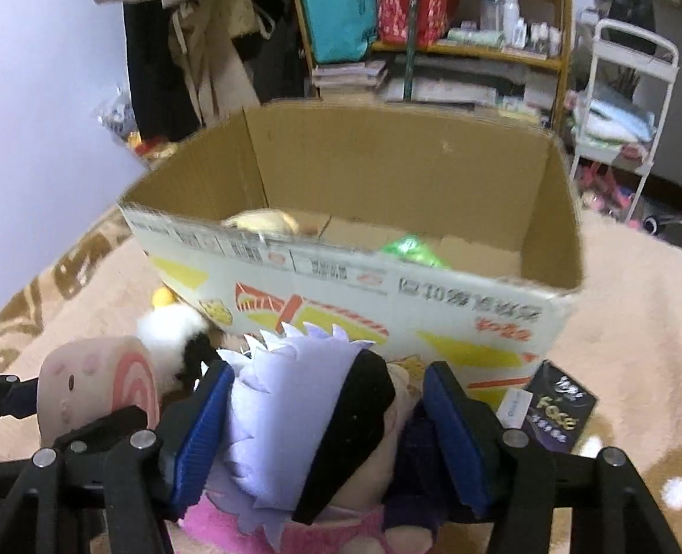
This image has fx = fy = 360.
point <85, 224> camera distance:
40.1 inches
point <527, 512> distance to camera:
2.0 inches
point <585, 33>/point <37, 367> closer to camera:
point <37, 367>
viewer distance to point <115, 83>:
35.0 inches
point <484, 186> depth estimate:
9.5 inches
